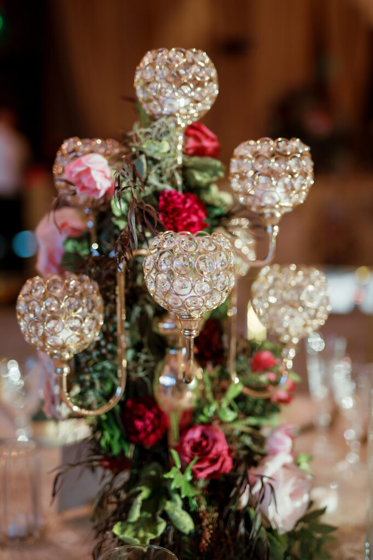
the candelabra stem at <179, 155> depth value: 41.7in.
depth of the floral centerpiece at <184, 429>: 42.2in.
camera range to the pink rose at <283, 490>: 41.3in.
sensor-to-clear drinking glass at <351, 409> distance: 53.9in.
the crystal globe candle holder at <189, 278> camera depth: 34.7in.
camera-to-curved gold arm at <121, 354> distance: 41.1in.
